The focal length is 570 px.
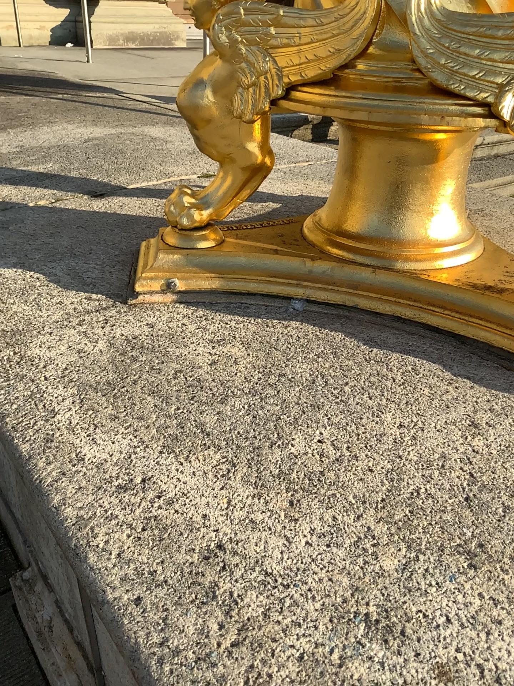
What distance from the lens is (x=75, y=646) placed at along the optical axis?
1409 millimetres

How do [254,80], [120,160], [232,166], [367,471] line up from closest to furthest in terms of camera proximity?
[367,471] < [254,80] < [232,166] < [120,160]

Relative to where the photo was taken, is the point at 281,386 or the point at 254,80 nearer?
the point at 281,386

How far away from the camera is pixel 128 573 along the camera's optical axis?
498 millimetres

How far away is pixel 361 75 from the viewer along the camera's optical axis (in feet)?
2.45

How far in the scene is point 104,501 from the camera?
22.3 inches

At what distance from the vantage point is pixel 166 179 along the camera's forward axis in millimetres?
1573

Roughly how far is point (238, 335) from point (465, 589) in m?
0.47

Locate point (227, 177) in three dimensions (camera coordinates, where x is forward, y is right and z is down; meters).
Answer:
(0.95, -0.05, -0.26)

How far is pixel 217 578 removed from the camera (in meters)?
0.49

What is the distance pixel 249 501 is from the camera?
0.57m

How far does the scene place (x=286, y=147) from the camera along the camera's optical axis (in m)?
2.10

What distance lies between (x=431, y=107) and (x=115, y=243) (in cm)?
68

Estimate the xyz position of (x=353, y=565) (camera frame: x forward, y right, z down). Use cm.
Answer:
(50, 9, 20)

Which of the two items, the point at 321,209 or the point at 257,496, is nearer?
the point at 257,496

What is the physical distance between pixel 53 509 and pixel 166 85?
3.25 metres

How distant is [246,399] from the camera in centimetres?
71

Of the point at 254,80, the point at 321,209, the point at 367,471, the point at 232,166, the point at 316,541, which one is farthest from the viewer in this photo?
the point at 321,209

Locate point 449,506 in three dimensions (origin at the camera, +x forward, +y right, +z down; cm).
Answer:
(57, 19, 17)

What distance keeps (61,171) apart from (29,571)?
3.83 ft

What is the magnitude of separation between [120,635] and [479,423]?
0.68m

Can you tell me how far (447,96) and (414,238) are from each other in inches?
9.9

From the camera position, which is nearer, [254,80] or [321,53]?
[321,53]
